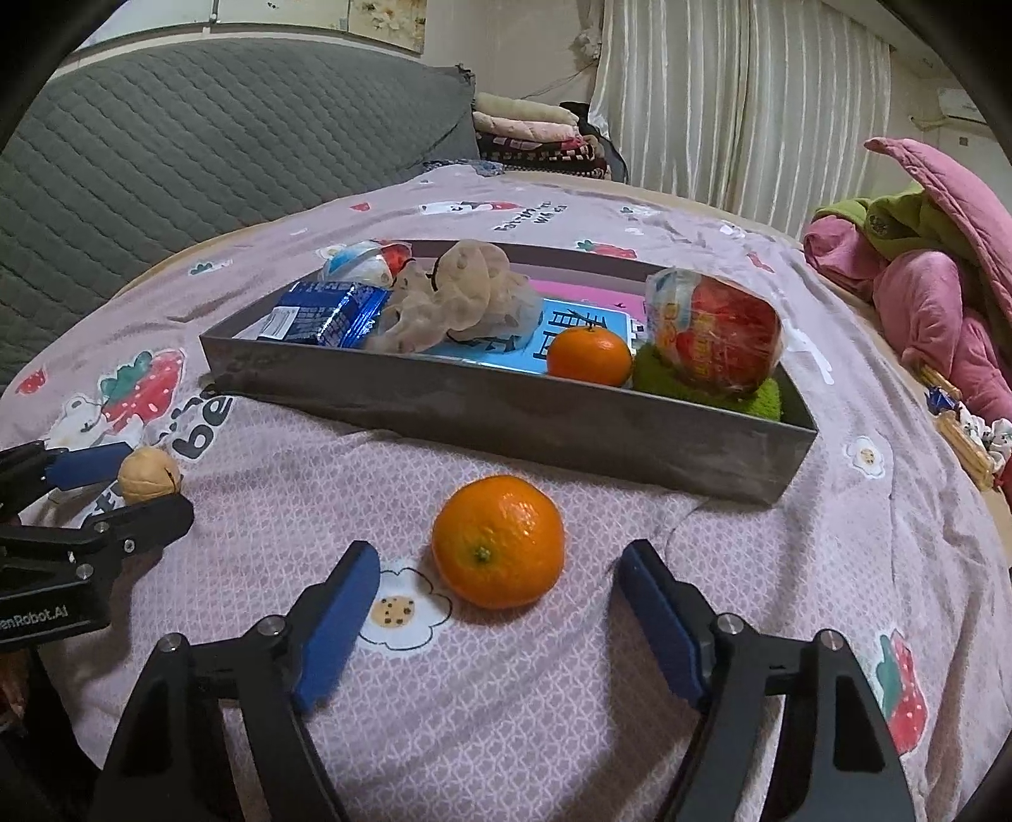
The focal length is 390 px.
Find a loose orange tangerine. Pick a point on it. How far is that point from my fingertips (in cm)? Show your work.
Where the fingertips would meet: pixel (505, 550), depth ≈ 12.9 cm
Loose orange tangerine: pixel (498, 541), depth ≈ 9.9 cm
Forward = object depth - fingertip depth = 9.9 - 12.9 = -3.0 cm
Right of the fingertips ≈ -0.2 cm
Down from the fingertips ≈ -1.1 cm
Total distance = sqrt(forward^2 + right^2 + down^2) = sqrt((-3.0)^2 + (-0.2)^2 + (-1.1)^2) = 3.2 cm
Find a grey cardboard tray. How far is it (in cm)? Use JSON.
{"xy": [506, 405], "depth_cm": 13.9}
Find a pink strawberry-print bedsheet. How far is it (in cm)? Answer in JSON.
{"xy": [570, 696], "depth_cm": 8.8}
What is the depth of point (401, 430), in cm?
16.0
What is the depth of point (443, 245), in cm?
32.7
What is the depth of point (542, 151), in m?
1.482
